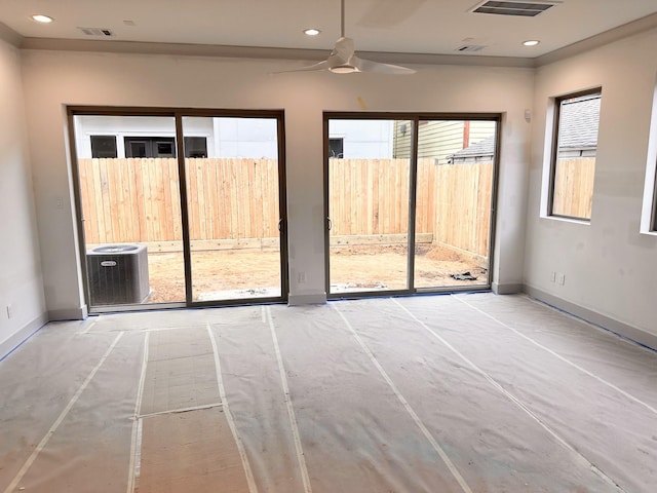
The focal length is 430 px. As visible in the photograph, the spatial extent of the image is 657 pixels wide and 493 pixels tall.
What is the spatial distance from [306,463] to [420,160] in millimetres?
3807

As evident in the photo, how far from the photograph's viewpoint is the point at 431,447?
2.38m

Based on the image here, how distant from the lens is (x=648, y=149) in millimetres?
3674

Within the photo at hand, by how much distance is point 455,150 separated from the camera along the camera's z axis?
19.2 feet

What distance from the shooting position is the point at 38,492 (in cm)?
206

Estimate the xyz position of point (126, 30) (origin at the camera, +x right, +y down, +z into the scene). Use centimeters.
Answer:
(-178, -191, 384)

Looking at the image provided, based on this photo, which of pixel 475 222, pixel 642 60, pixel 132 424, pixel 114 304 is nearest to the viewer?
pixel 132 424

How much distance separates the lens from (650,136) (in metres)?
3.66

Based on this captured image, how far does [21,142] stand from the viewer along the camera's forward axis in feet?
13.3

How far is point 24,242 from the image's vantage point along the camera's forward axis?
4.03m

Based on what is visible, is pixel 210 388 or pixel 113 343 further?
pixel 113 343

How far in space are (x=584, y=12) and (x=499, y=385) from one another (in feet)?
9.90

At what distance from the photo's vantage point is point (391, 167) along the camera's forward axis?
206 inches

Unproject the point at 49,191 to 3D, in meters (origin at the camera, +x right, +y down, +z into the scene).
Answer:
(-2.75, -0.54, 4.29)

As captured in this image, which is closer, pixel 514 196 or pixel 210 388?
pixel 210 388

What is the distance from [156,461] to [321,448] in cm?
87

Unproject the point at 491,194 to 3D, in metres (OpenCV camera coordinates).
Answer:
(2.00, -0.64, 5.34)

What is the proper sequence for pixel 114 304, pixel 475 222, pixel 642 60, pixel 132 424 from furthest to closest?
pixel 475 222 → pixel 114 304 → pixel 642 60 → pixel 132 424

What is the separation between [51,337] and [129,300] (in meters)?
0.93

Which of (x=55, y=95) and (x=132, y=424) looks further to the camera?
(x=55, y=95)

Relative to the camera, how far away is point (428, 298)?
520cm

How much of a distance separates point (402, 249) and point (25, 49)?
442 cm

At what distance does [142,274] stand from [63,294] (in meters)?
0.79
